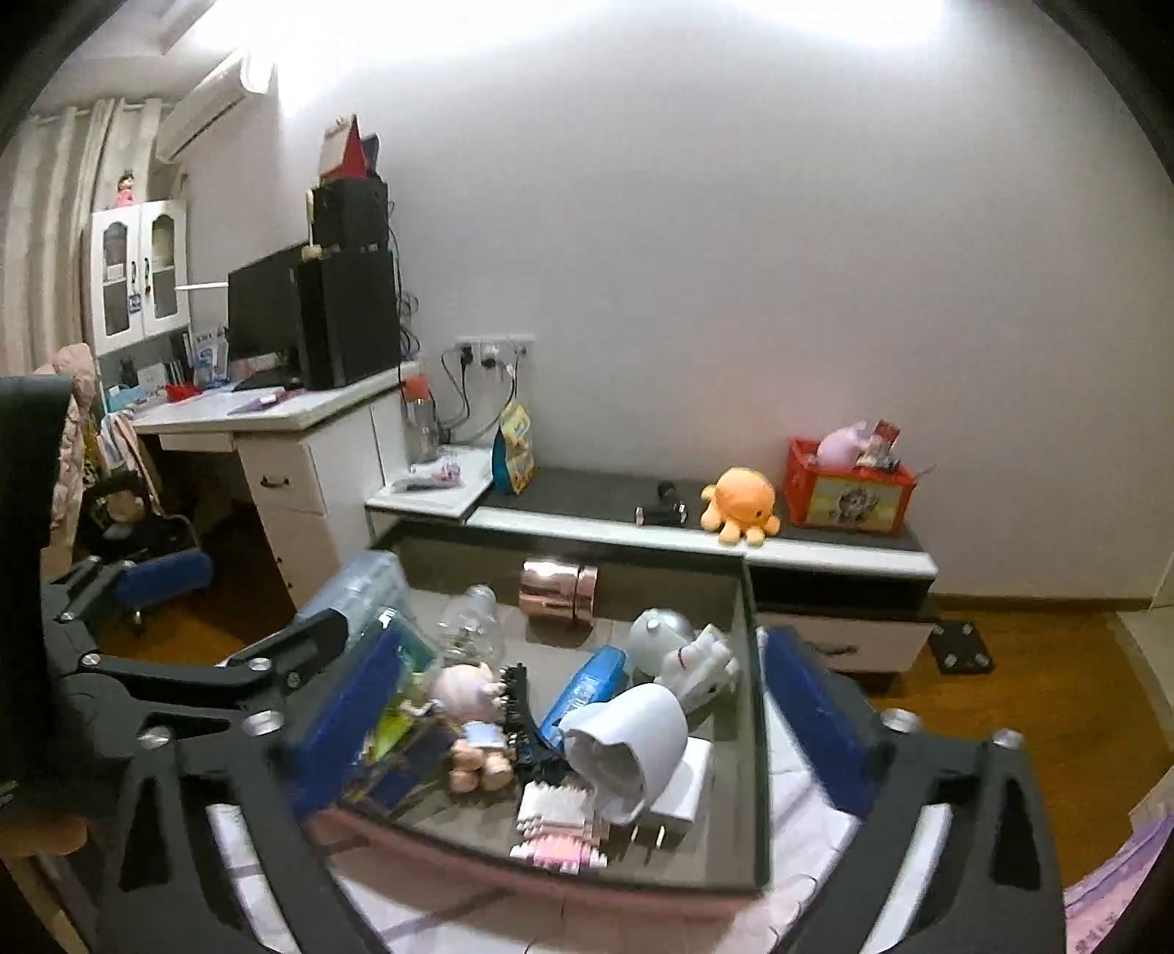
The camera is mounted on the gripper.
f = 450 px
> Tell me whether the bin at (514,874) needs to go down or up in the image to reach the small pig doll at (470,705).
up
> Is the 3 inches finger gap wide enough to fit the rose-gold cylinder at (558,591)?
yes
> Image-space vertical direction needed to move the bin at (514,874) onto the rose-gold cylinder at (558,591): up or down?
up
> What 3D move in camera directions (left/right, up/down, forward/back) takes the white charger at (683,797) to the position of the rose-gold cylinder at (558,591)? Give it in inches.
left by 2, up by 3, forward by 5
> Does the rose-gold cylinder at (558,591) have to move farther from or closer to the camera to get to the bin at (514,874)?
closer
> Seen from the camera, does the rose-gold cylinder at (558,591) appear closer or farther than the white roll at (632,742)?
farther
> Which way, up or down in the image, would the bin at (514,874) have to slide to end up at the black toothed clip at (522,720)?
up
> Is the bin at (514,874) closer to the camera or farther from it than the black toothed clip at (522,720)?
closer
